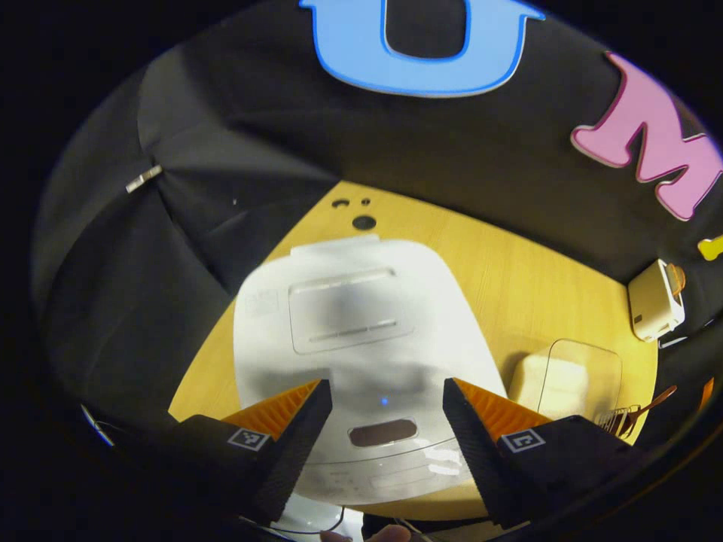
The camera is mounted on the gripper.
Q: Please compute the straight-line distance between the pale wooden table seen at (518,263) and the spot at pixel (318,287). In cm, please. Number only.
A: 48.3
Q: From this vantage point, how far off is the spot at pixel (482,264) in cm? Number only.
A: 48.2
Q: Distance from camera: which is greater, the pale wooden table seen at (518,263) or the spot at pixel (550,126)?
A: pale wooden table seen at (518,263)
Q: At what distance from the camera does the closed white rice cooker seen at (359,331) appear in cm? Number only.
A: 18.6
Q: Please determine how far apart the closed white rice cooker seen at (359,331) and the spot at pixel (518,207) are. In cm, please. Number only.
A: 45.6
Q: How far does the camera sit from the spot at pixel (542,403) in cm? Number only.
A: 27.1
